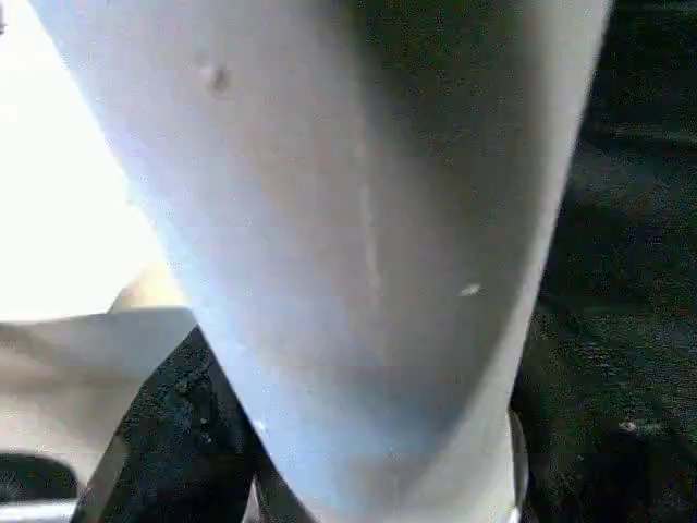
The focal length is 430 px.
Does the gap between the lens and the point at x=278, y=111 exceed 4 inches? no
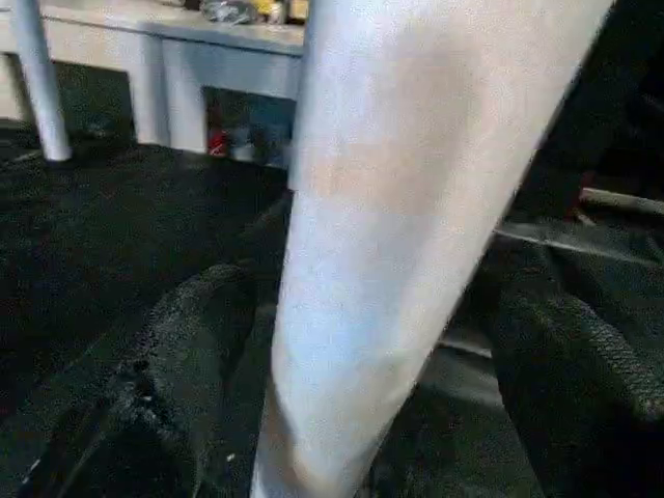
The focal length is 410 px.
Does the gap between the lens and the point at x=485, y=396 exceed 19 inches? no
